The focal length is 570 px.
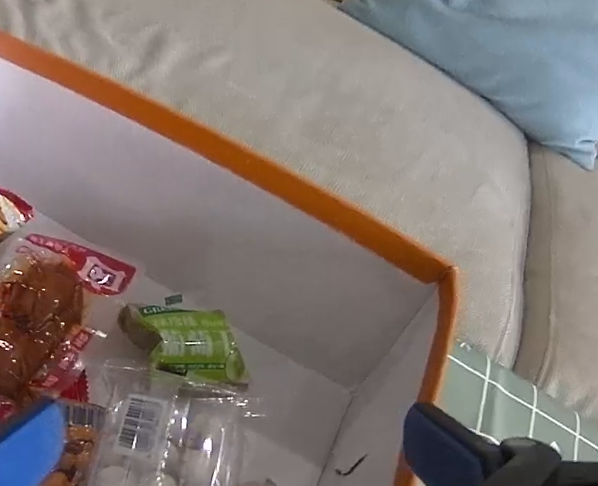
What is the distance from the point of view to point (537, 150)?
769 mm

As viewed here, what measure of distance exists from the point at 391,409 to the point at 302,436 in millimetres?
78

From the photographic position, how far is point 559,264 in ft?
1.85

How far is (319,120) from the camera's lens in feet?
1.82

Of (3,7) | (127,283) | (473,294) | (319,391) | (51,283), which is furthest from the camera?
(3,7)

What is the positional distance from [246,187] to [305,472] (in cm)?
15.1

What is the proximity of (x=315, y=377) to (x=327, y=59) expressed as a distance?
1.461 feet

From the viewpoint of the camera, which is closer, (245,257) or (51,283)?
(51,283)

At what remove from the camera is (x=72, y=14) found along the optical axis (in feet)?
1.79

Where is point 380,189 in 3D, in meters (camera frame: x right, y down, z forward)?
(0.074, -0.049, 0.516)

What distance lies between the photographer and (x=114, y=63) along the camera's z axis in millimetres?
508

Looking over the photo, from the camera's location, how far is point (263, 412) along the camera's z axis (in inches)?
11.91

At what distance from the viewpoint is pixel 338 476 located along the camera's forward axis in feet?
0.84

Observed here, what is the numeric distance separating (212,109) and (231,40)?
14.8cm

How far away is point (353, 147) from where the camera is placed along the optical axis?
54.3cm

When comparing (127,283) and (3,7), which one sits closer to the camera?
(127,283)

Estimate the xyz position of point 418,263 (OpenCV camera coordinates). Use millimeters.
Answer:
(58, 9, 271)

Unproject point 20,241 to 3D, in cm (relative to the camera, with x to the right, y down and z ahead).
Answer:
(-14.7, -0.2, 27.8)

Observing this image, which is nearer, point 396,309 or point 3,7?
point 396,309

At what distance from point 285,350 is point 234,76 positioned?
0.32m

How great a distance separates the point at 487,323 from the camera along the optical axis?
471 millimetres

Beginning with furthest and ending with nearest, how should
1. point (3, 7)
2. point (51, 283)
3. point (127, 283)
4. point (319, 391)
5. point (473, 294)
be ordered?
point (3, 7) > point (473, 294) > point (319, 391) > point (127, 283) > point (51, 283)

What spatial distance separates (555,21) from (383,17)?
260 millimetres
